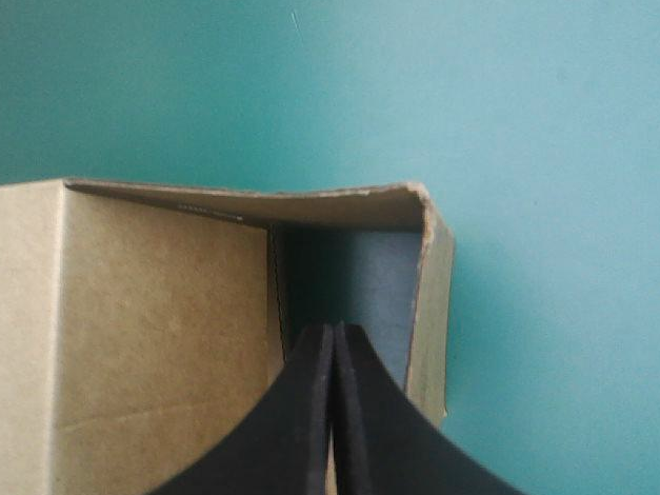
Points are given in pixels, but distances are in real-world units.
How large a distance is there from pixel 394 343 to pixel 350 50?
0.181 meters

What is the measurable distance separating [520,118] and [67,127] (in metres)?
0.310

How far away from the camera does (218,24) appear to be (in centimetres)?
34.4

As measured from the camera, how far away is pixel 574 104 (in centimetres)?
28.5

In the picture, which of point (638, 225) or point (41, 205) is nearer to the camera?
point (41, 205)

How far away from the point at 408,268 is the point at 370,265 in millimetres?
23

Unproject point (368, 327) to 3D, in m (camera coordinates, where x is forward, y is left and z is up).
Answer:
(0.314, -0.023, -0.048)

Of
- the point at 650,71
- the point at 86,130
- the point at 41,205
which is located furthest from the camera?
the point at 86,130

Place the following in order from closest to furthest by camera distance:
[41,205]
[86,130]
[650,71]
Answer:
[41,205], [650,71], [86,130]

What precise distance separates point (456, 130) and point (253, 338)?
0.555ft

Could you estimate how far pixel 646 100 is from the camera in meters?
0.275

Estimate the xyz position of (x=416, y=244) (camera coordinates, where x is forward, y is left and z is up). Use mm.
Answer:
(308, -51, 2)

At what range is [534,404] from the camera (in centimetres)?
28.8

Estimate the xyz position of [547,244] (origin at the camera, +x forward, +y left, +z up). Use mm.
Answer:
(288, -119, 2)

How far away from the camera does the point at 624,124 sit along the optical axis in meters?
0.278

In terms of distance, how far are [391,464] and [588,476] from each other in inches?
10.35

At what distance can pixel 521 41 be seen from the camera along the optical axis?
29.2 centimetres

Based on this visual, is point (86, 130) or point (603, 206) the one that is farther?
point (86, 130)

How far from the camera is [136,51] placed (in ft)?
1.188

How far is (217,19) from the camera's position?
34.4 cm

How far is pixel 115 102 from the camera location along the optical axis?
36.6 centimetres

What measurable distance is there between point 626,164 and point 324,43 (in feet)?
0.615
